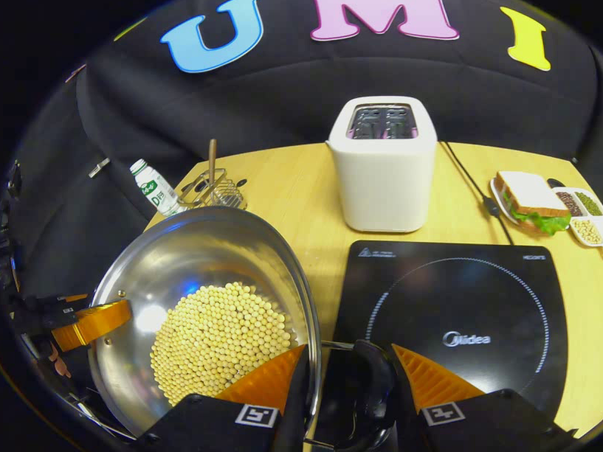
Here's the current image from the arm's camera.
the black induction cooktop seen at [463, 313] camera depth:
0.185 m
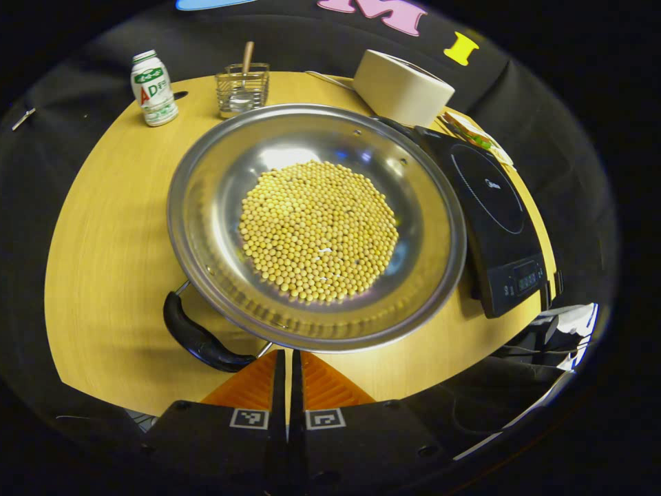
the wooden table seen at [113, 254] camera depth:
0.154 m
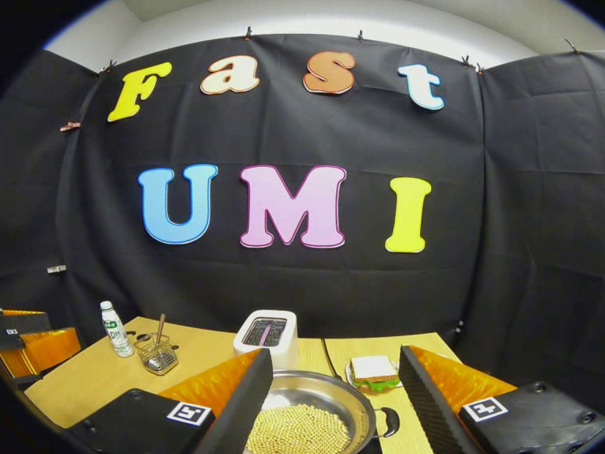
the pot seen at [308, 422] camera depth:
0.325 m
